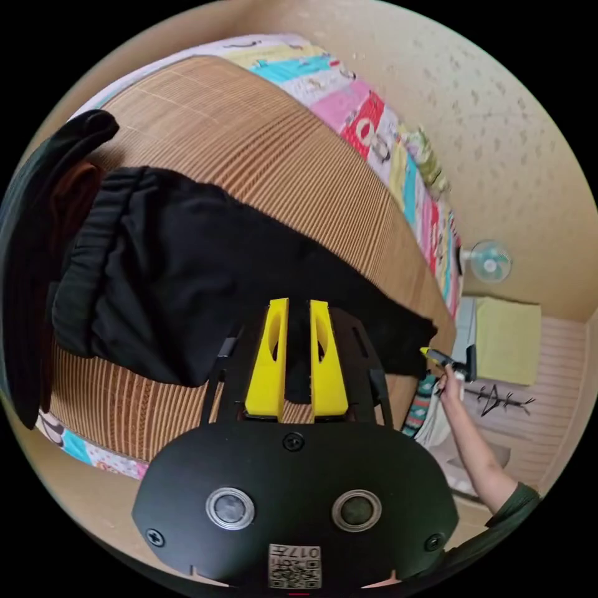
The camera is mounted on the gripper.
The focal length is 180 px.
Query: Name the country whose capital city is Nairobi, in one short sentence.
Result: Nairobi is the capital of Kenya.
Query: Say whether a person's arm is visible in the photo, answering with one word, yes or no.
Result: Yes
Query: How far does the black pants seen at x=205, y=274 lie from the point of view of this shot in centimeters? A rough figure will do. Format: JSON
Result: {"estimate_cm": 19}
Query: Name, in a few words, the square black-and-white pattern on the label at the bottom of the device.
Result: A QR code
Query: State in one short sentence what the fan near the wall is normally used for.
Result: It is normally used to move air and keep people cool.
